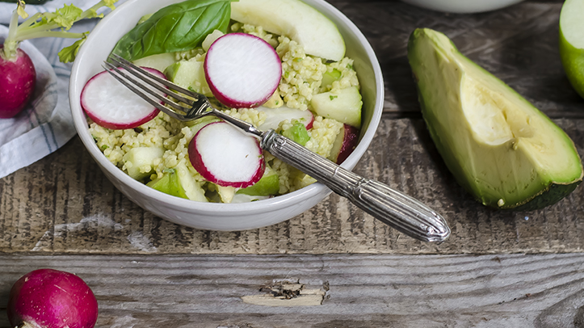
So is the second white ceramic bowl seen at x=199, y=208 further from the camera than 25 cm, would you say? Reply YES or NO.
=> YES
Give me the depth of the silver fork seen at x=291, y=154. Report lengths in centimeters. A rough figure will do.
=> 43 cm
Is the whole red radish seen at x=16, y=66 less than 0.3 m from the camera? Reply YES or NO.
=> NO
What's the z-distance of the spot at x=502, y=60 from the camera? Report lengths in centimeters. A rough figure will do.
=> 54 cm
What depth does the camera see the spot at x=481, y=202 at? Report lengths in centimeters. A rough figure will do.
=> 48 cm
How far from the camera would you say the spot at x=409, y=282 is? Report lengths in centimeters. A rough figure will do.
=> 46 cm
